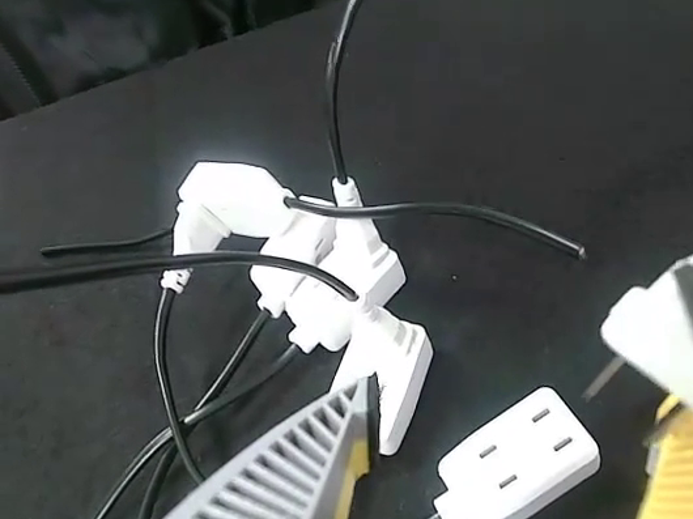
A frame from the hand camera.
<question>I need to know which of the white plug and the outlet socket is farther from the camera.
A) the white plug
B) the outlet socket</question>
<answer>B</answer>
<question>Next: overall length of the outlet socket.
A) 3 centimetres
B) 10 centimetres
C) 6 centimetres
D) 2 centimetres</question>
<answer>C</answer>
